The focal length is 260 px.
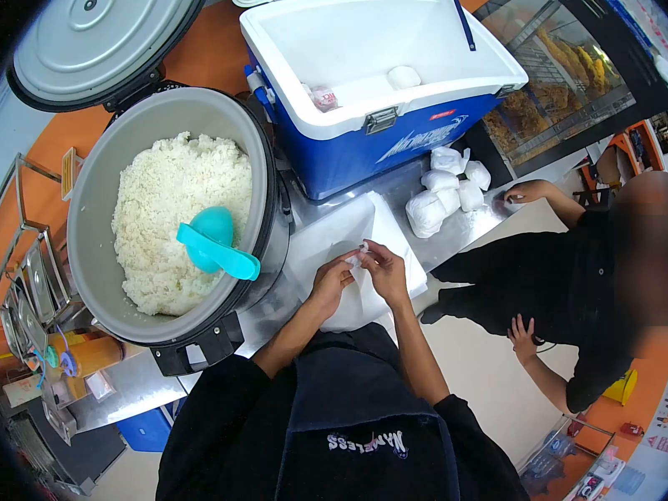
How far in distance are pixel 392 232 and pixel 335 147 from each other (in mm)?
322

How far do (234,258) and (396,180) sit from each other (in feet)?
1.880

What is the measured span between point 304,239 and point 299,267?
0.214ft

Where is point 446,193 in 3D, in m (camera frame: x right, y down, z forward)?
(0.291, -0.151, 0.609)

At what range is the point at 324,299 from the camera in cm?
43.9

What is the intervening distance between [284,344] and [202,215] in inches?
9.34

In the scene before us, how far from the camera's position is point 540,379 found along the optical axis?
0.488 metres

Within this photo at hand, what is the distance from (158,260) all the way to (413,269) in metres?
0.570

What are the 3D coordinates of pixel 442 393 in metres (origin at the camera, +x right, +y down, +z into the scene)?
(0.181, 0.246, 0.360)

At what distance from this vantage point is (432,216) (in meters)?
0.556

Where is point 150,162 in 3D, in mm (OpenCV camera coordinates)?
(-343, -163, 364)

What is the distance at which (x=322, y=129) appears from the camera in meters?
0.282

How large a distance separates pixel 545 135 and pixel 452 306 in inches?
36.33

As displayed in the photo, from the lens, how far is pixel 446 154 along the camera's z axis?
60.6 cm

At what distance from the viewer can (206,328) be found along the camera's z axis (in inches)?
10.40

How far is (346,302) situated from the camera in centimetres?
58.4

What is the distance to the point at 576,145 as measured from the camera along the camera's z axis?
1.151 feet

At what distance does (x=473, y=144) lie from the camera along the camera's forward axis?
645 mm
